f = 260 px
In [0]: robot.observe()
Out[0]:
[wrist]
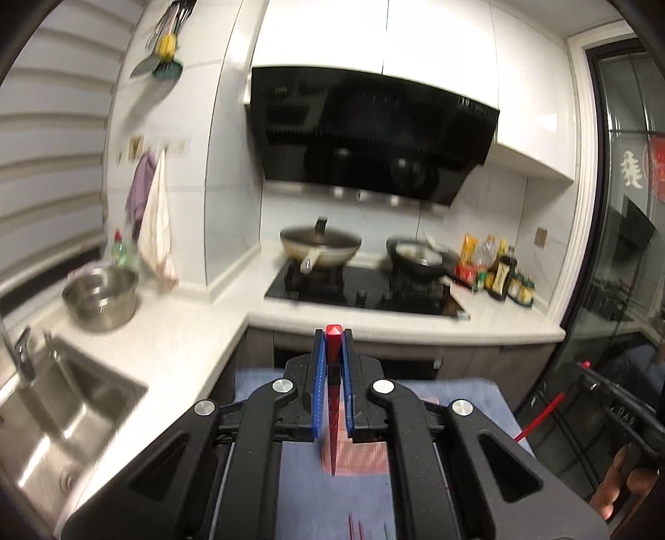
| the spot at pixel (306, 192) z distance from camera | 118.4 centimetres |
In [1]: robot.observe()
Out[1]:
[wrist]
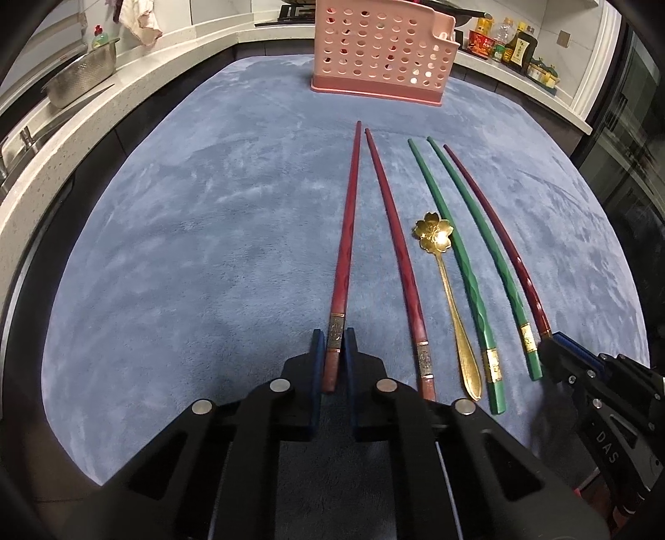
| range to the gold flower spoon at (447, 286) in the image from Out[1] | 14.5 centimetres |
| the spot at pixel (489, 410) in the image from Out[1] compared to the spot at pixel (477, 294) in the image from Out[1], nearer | the spot at pixel (489, 410) in the image from Out[1] |
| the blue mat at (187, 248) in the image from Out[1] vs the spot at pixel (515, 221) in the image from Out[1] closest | the blue mat at (187, 248) in the image from Out[1] |
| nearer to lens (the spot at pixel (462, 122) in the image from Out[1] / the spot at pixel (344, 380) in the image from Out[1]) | the spot at pixel (344, 380) in the image from Out[1] |
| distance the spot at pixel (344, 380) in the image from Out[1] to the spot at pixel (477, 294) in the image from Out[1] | 9.5 centimetres |
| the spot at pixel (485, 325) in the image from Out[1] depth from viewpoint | 13.0 centimetres |
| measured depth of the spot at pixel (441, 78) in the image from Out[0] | 63.3 centimetres |
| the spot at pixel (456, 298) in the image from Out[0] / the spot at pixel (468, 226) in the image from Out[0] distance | 44.0 centimetres |
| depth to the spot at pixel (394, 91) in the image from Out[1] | 26.8 centimetres |
